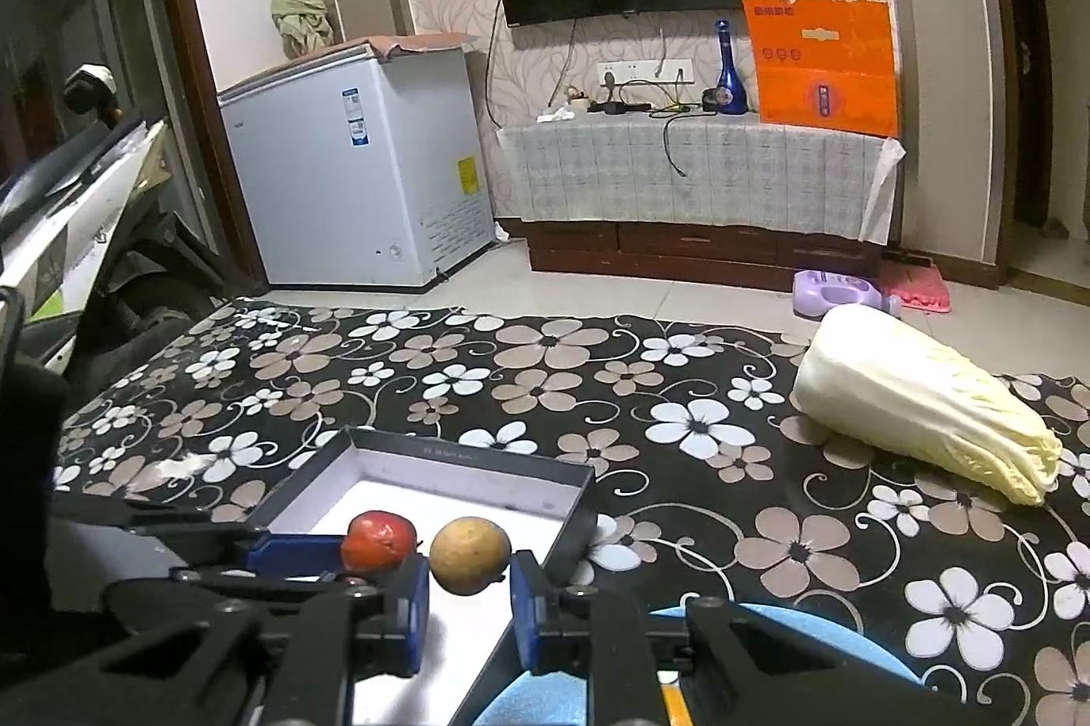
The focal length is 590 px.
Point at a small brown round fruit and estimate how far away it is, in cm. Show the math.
Pixel: (470, 552)
Edges: (448, 590), (488, 521)
Span in pixels = √((488 − 448)² + (590 − 521)²) = 80 px
Physical span ≈ 2.0 cm
Distance from the camera = focal length × physical span / span in pixels = 590 × 2.0 / 80 = 14.8 cm
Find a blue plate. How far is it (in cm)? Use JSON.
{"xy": [554, 698], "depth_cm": 21.8}
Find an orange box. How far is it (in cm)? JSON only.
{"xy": [823, 55], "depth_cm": 108.1}
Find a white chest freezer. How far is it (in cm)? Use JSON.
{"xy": [356, 151], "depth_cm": 174.8}
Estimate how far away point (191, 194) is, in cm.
210.9
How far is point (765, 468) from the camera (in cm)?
33.7
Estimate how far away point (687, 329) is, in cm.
50.3
